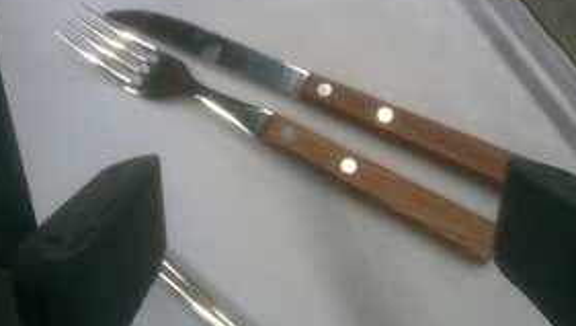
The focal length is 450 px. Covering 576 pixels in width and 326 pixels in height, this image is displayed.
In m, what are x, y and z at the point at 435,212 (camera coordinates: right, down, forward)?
(0.055, 0.018, 0.167)

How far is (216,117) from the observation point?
0.20m

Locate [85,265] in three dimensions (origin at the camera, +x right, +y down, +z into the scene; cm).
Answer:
(-2.9, 1.5, 6.4)

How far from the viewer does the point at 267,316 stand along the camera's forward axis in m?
0.17

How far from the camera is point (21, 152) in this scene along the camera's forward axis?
0.20 m

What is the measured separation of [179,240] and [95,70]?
0.304 feet

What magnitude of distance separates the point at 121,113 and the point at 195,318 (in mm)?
96

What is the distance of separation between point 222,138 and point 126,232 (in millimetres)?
120

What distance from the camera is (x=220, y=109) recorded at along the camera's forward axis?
7.79 inches

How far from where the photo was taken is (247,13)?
0.21 meters

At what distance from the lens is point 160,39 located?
0.21 meters

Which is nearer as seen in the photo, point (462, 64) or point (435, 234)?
point (435, 234)

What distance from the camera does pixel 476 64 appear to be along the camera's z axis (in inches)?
7.76

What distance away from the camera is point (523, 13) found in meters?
0.20

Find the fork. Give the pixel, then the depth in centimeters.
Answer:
(265, 121), 18.6 centimeters

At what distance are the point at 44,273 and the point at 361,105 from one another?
144mm

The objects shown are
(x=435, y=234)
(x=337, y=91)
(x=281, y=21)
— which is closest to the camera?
(x=435, y=234)

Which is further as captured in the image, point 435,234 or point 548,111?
point 548,111
